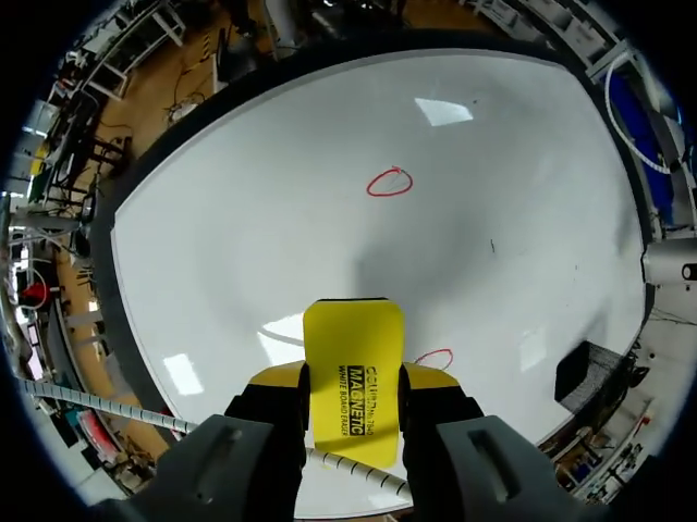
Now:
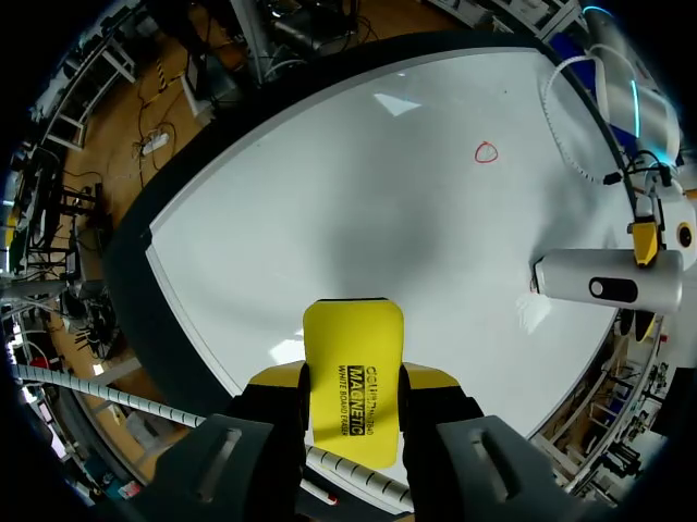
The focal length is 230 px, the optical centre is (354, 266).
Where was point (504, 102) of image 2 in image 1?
[465, 115]
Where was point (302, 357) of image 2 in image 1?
[175, 344]
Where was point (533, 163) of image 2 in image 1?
[481, 203]
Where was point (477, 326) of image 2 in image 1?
hidden
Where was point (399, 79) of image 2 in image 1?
[312, 90]
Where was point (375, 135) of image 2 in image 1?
[255, 160]
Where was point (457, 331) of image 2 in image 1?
hidden
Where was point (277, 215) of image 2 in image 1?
[172, 230]
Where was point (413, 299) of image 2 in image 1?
[249, 333]
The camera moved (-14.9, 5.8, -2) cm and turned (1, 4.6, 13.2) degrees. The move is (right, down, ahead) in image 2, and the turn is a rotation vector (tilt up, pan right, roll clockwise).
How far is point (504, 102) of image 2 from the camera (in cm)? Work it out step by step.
Match in image 1: (465, 115)
Lens distortion: too large to triangulate
Estimated depth ≈ 20.7 cm
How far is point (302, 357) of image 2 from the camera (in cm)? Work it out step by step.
Match in image 1: (175, 344)
Lens distortion: too large to triangulate
Estimated depth ≈ 19.9 cm
